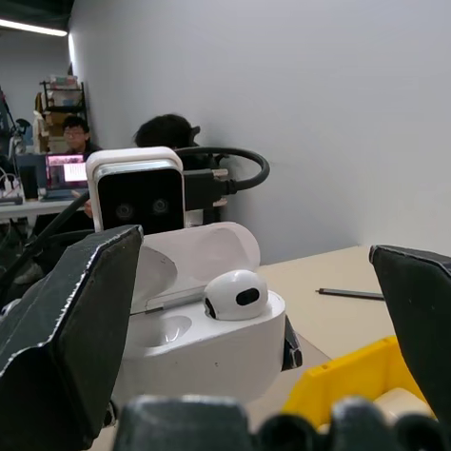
- gripper aperture needed for the earbud @ <234, 295>?
- 2.3cm
